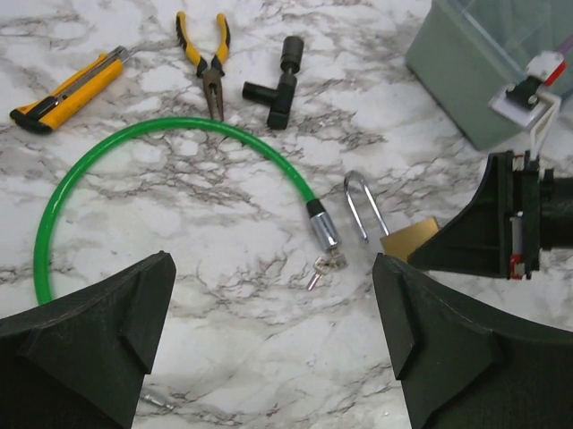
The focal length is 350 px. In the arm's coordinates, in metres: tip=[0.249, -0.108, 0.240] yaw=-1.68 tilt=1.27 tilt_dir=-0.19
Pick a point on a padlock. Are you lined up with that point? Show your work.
Padlock: pixel (400, 243)
Where the gripper would land if lowered vertically: (229, 320)
Gap right in the picture: about 0.153 m
Gap up in the picture: about 0.067 m
Picture right, in the arm's axes = (cos(yaw), sin(yaw)) = (cos(-1.68), sin(-1.68)) = (-0.109, -0.994)
Picture up, in the arm's axes = (-sin(yaw), cos(yaw)) = (0.994, -0.109)
Move = gap right * picture right + gap up * picture up = 0.153 * (-0.109, -0.994) + 0.067 * (0.994, -0.109) = (0.050, -0.159) m
Target = tip + move = (0.249, -0.108) + (0.050, -0.159) = (0.299, -0.267) m
Distance to move = sqrt(0.050^2 + (-0.159)^2) = 0.167 m
Lined up (within 0.02 m)? 0.167 >= 0.02, so no
